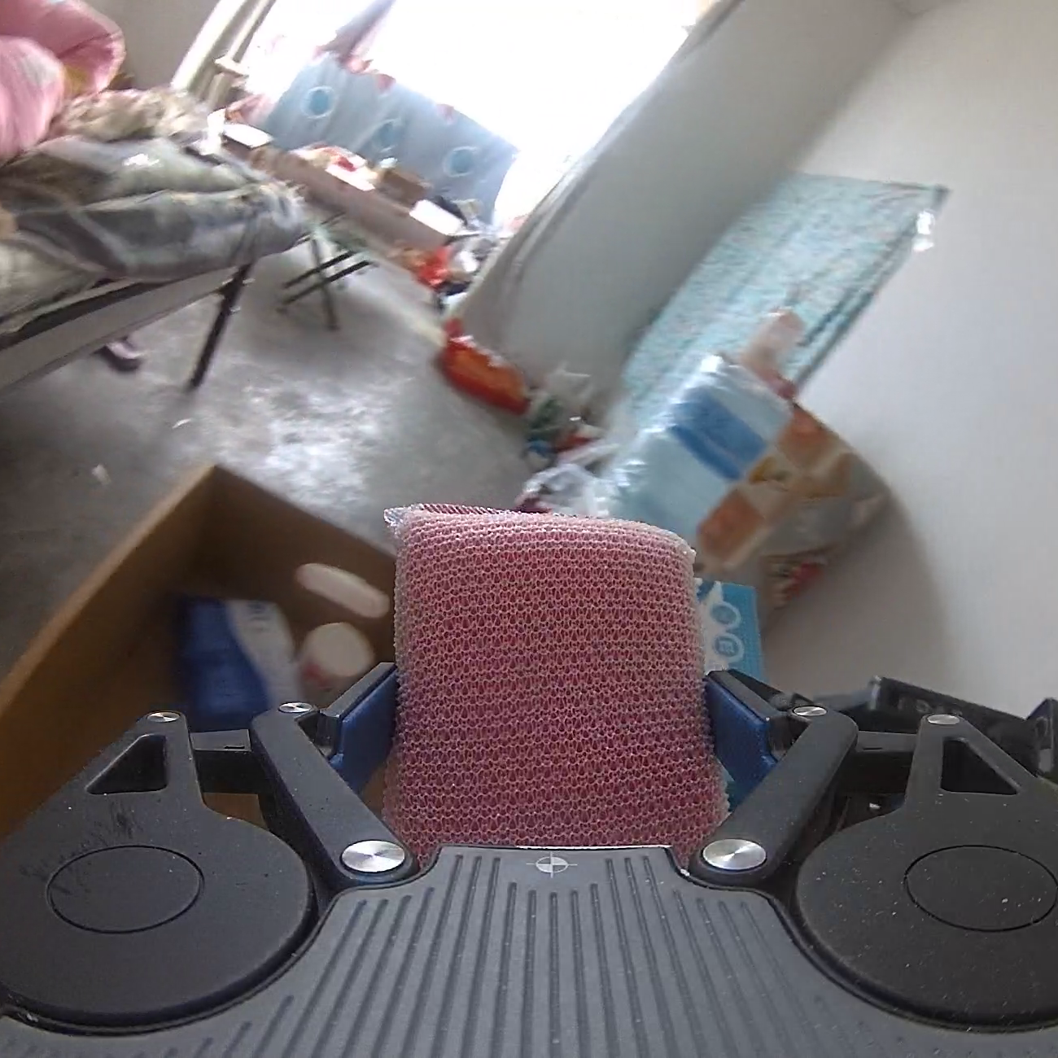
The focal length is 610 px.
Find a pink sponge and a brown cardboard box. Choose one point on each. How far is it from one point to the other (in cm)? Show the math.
Pink sponge: pixel (545, 637), depth ≈ 12.0 cm
Brown cardboard box: pixel (98, 666), depth ≈ 29.5 cm
Offset across the image ≈ 29.0 cm
Depth offset = 29.5 − 12.0 = 17.5 cm
Straight-line distance = √(offset across the image² + depth offset²) = √(29.0² + 17.5²) = 33.9 cm
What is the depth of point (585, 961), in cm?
4.4
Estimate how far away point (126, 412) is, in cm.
104.2
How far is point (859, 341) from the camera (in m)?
1.12
